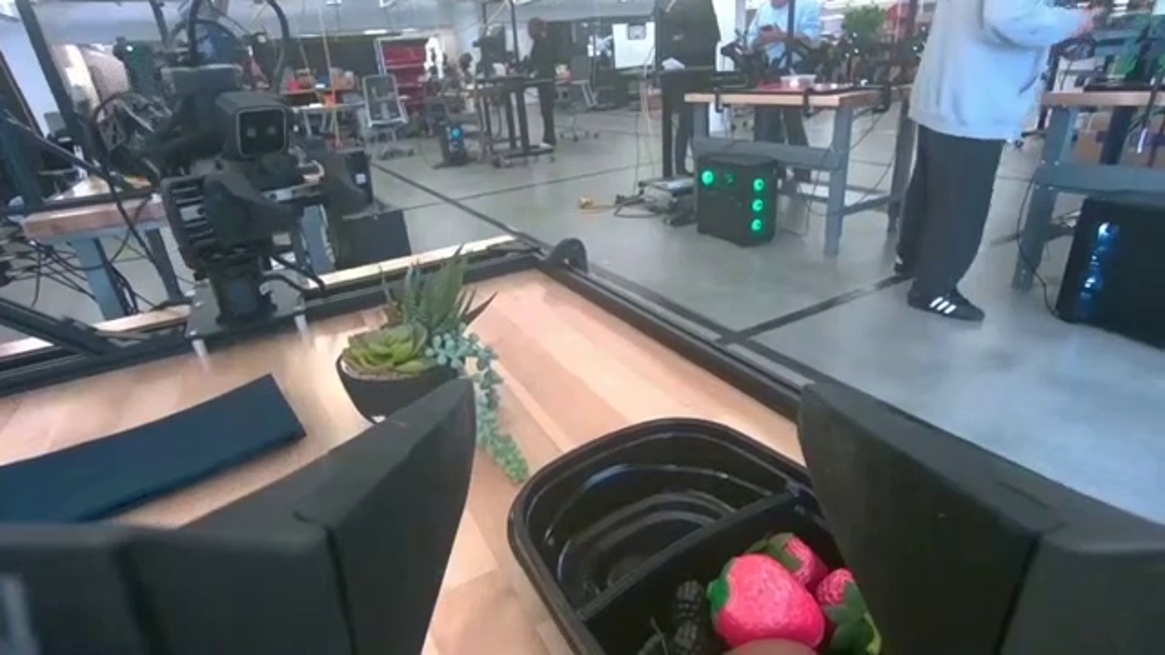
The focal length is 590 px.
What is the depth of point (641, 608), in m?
0.272
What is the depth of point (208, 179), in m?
0.478
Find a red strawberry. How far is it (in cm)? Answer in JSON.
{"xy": [767, 608], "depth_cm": 25.0}
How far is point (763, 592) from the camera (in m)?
0.256
